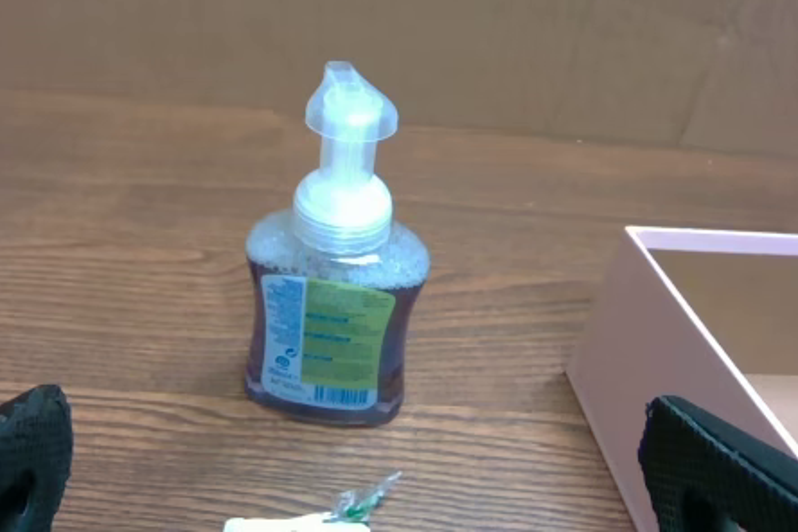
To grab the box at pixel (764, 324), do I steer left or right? right
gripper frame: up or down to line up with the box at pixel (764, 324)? down
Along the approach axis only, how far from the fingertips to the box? 0.203 m
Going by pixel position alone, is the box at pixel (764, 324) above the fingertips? yes
